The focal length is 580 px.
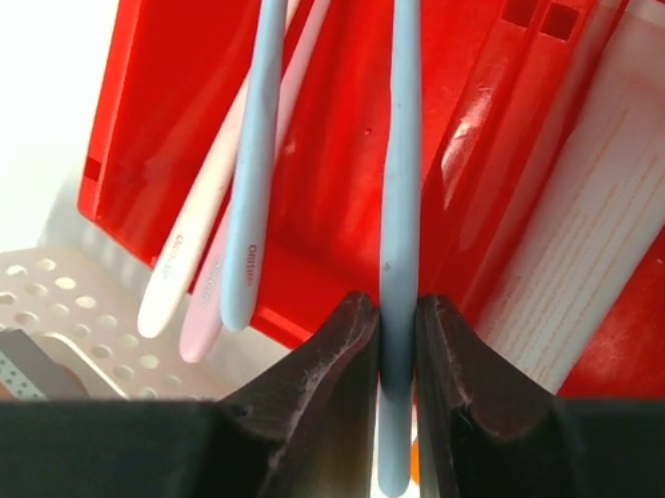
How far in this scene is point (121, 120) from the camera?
190 millimetres

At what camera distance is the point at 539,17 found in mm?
125

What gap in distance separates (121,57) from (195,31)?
2.7 cm

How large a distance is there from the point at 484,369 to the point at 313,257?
0.550 ft

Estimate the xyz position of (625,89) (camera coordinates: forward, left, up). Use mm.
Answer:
(171, -93, 51)

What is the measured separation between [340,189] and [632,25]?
0.12 meters

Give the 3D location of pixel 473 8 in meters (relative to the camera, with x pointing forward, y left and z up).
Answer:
(0.202, -0.052, 0.088)

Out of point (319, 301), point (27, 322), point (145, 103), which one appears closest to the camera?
point (145, 103)

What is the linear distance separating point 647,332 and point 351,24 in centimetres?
16.2

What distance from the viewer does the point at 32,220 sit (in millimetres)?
334

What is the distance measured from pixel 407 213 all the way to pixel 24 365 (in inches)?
6.88

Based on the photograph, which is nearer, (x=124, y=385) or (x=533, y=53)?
(x=533, y=53)

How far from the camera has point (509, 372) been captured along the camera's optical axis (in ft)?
0.29

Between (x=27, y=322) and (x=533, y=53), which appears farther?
(x=27, y=322)

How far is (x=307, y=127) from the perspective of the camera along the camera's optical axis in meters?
0.24

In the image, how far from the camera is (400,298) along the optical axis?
0.13 meters

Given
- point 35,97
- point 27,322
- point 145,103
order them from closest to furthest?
point 145,103, point 27,322, point 35,97

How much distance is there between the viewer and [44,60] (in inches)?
12.03

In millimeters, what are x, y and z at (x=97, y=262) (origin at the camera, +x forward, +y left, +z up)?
(317, 120, -7)

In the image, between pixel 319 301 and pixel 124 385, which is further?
pixel 124 385

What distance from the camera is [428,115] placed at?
0.22 meters

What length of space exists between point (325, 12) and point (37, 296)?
0.19 meters

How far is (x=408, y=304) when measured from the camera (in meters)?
0.13
